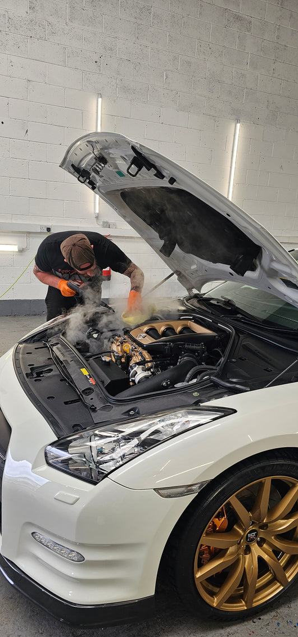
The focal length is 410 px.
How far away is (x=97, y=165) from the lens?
200 centimetres

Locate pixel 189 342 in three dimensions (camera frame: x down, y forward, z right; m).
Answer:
(0.12, 1.92, 0.19)

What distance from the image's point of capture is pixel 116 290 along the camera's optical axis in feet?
19.1

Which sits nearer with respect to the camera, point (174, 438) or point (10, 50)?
point (174, 438)

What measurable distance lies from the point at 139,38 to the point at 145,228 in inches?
159

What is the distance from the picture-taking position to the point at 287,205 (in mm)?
6687

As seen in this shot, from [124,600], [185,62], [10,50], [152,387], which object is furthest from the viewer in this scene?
[185,62]

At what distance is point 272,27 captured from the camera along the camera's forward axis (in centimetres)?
583

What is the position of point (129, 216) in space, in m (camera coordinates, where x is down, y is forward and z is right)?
(-0.59, 2.34, -0.11)

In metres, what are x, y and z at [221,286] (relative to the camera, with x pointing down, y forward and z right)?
(-0.20, 2.54, 0.45)

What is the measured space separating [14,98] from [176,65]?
7.13ft

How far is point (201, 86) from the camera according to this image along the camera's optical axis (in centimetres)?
557

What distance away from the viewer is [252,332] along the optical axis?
1867mm

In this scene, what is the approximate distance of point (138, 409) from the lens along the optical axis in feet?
4.49

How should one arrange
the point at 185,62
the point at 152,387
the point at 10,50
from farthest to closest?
the point at 185,62, the point at 10,50, the point at 152,387

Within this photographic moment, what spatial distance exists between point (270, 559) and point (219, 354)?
0.83 m

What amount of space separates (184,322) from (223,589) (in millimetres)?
1227

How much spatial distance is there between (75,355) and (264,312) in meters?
0.95

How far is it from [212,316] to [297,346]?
50 centimetres

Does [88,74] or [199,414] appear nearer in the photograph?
[199,414]

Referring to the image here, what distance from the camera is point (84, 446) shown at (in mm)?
1212

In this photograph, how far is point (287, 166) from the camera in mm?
6536
